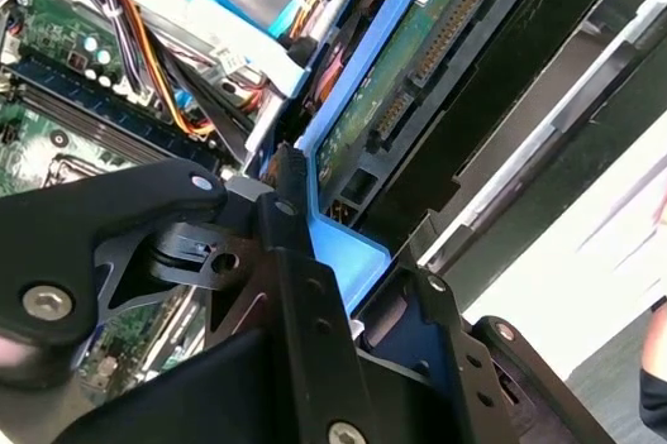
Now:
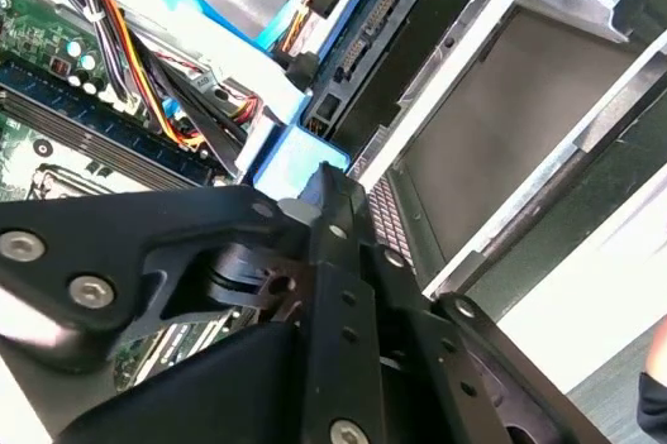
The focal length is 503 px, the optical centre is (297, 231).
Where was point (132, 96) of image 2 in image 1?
[145, 88]
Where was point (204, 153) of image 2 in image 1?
[212, 143]
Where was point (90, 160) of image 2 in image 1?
[104, 149]
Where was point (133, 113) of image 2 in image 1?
[146, 104]
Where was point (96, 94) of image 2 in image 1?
[111, 86]
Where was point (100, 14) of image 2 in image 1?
[118, 10]
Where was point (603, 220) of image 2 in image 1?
[578, 195]
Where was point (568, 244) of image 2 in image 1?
[548, 217]
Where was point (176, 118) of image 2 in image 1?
[186, 109]
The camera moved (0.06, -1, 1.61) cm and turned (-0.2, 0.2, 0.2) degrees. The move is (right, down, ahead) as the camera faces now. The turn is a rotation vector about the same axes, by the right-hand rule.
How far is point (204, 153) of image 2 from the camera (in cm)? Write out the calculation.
Same point in image 1: (212, 143)
Lens distortion: small
Without the rotation = (212, 143) rotated by (0.2, -0.2, -0.2) degrees = (210, 141)
Shift in y = 141 - 153 = -12 px
Pixels from centre = 141 - 231 = -90 px
Depth = (focal length · move down - pixels from centre · move ahead) / shift = (503 · (-1) - (-90) · 1.61) / (-12) = (-503 - (-144.9)) / (-12) = -358.1 / (-12) = 29.8 cm
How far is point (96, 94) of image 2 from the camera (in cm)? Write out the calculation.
Same point in image 1: (111, 86)
Lens distortion: small
Without the rotation = (111, 86) rotated by (0.2, -0.2, -0.2) degrees = (108, 85)
Shift in x = 108 - 96 = 12 px
Pixels from centre = 108 - 297 = -189 px
Depth = (focal length · move right - pixels from centre · move ahead) / shift = (503 · 0.06 - (-189) · 1.61) / 12 = (30.18 - (-304.29)) / 12 = 334.47 / 12 = 27.9 cm
